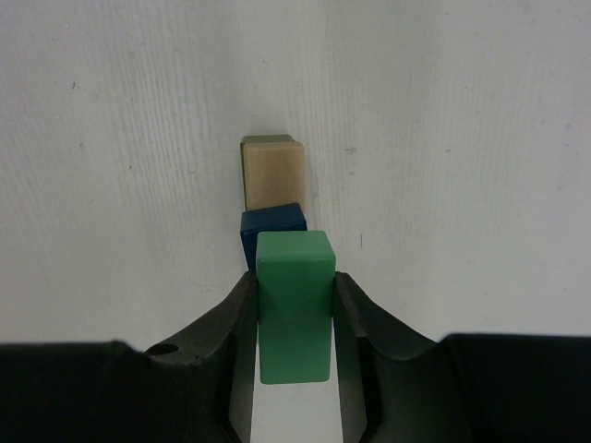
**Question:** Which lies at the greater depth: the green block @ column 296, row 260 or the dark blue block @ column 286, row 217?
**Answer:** the dark blue block

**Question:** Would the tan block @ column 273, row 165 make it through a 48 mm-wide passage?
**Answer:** yes

